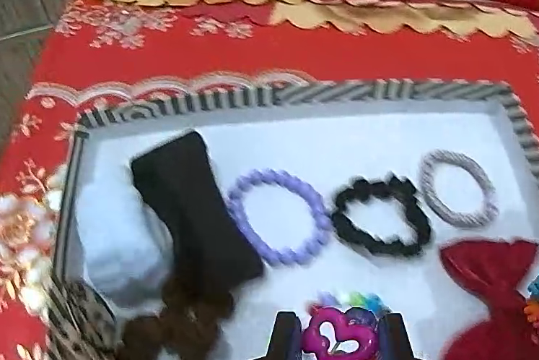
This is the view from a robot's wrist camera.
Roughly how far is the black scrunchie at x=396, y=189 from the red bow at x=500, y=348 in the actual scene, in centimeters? 12.6 centimeters
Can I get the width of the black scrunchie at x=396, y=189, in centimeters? 6.3 centimeters
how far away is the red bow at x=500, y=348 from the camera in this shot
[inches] 9.7 inches
